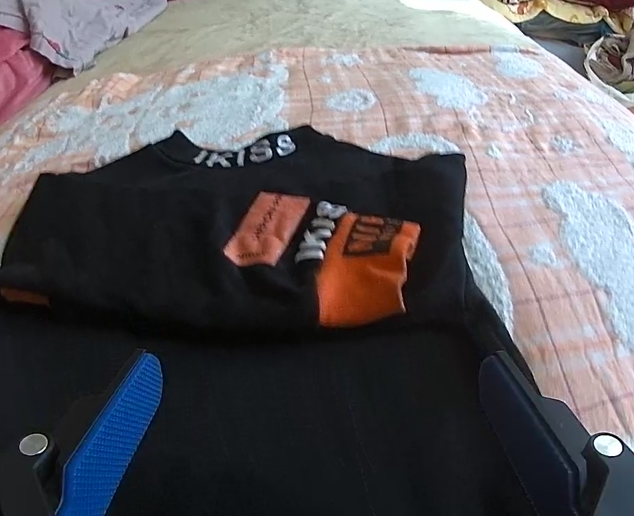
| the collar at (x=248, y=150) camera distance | 36.9 centimetres. |
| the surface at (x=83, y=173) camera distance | 37.2 centimetres. |
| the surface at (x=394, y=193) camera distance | 31.4 centimetres. |
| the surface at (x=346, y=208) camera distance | 28.5 centimetres. |
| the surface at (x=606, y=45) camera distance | 113.1 centimetres. |
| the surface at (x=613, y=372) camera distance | 19.7 centimetres. |
